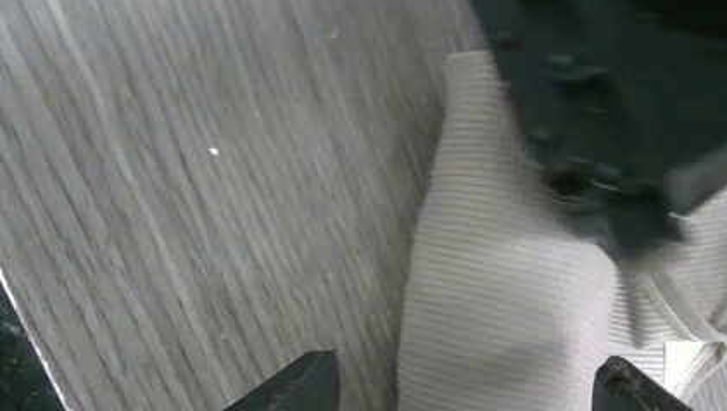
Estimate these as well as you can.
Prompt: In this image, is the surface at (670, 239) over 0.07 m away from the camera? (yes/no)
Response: Yes

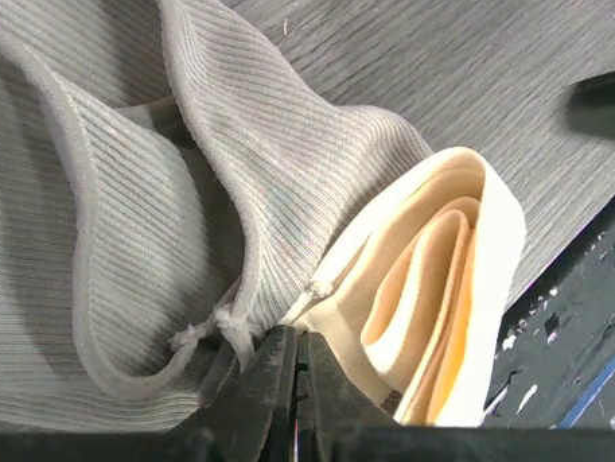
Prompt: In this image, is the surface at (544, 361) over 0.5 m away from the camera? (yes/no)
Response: No

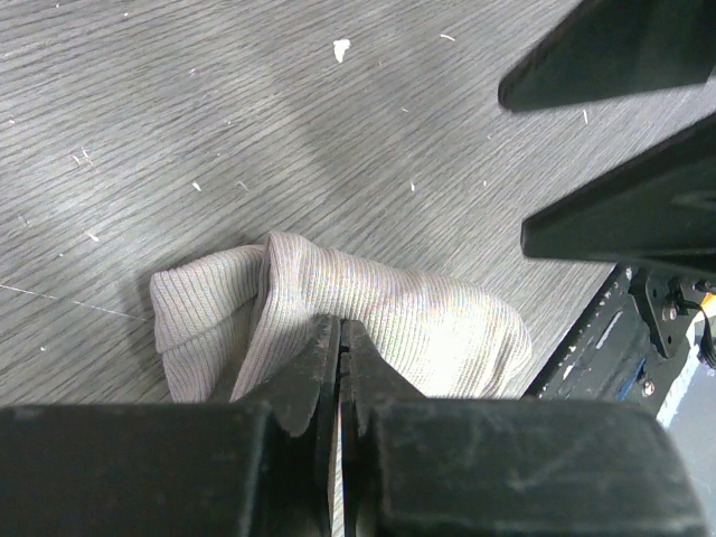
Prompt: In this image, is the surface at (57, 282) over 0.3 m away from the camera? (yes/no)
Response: No

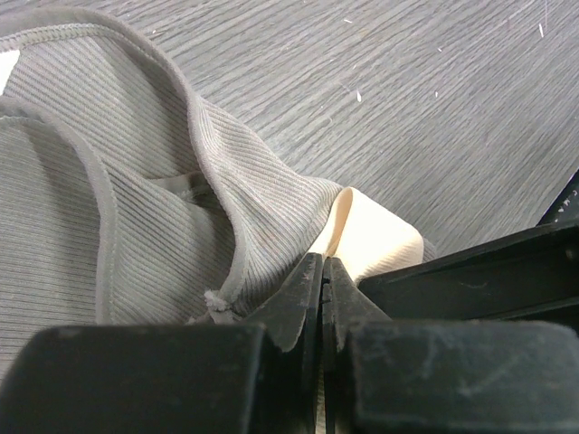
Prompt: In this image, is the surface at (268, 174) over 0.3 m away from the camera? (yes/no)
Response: No

